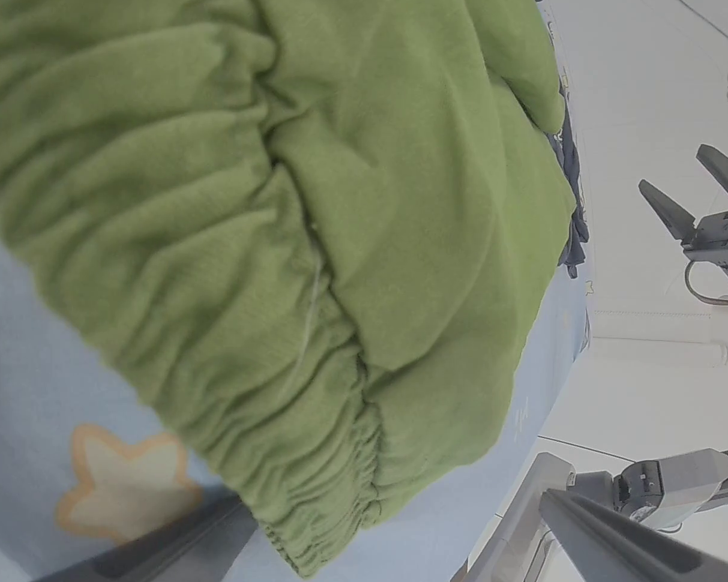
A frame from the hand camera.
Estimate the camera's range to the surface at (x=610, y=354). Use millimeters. 694 millimeters.
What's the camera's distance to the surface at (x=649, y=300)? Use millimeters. 628 millimeters or so.
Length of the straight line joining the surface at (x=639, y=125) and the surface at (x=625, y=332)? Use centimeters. The distance is about 58.4 centimeters.
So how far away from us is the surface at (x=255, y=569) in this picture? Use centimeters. Somewhere near 6.6 centimeters.
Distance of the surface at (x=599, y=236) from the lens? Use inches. About 28.3 inches from the camera.
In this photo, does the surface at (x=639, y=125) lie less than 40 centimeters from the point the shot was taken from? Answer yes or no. no
